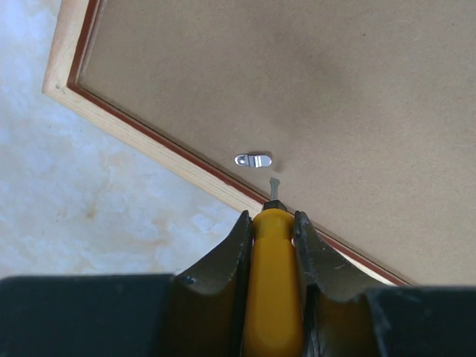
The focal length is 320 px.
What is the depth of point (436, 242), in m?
0.214
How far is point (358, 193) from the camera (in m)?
0.209
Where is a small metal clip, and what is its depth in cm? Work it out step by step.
Pixel: (250, 160)
Edge pixels: (235, 161), (271, 161)
Size in the image = 271 − 235 = 36 px
Actual size ≈ 2.4 cm
Distance from the camera = focal length × actual size ÷ size in the image = 320 × 2.4 ÷ 36 = 21.3 cm
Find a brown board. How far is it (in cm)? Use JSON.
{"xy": [407, 100], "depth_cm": 17.7}
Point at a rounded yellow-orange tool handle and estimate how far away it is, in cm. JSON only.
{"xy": [274, 330], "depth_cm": 7.9}
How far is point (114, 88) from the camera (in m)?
0.206
